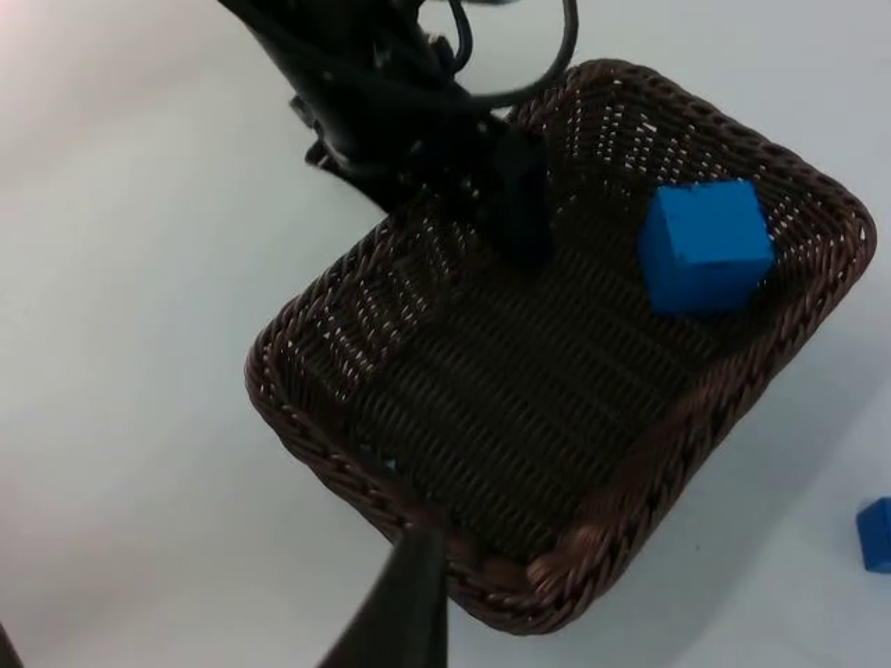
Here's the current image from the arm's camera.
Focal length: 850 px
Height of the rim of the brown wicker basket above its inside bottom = 6 centimeters
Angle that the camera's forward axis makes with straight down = 31°
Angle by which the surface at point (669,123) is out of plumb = 19°
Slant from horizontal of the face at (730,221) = 2°
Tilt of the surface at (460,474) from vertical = 88°
